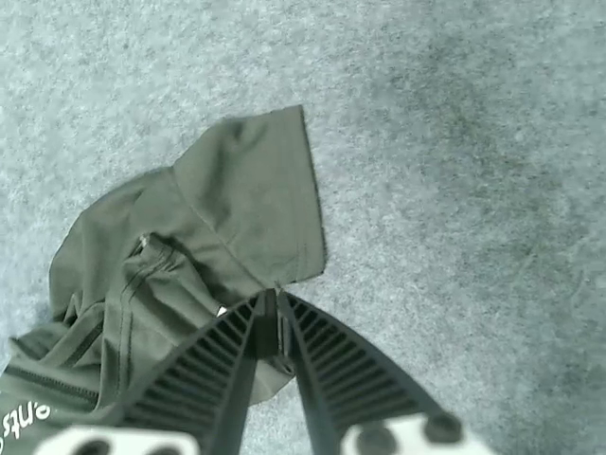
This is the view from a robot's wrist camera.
Query: Estimate the distance that separates the green shirt at (236,208) and point (16,60).
Result: 8.6 inches
Query: Distance between point (289,252) and point (516,37) please
Result: 7.6 inches
Query: How far off is point (439,173) from whoever took this picture?
Result: 10.6 inches
Query: How far into the scene is the green shirt at (236,208), counting from the camera?
Result: 11.4 inches
Query: Tell me how far into the scene point (289,252) sits, measured from the camera.
Result: 11.2 inches
Query: How much distance separates the camera from point (577,237)?
Result: 10.0 inches
Query: What's the depth to point (288,404)?
Result: 11.4 inches
